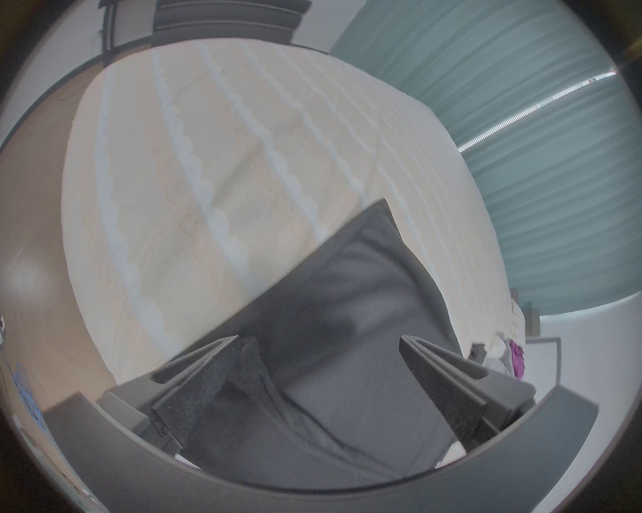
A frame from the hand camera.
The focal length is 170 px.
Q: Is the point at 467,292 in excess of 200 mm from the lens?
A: yes
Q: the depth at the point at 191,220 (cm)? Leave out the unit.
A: 11.0
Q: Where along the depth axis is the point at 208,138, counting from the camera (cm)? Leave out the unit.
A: 12.6
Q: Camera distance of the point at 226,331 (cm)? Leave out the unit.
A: 10.7
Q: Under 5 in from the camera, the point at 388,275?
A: no
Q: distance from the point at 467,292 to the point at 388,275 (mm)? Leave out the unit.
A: 302
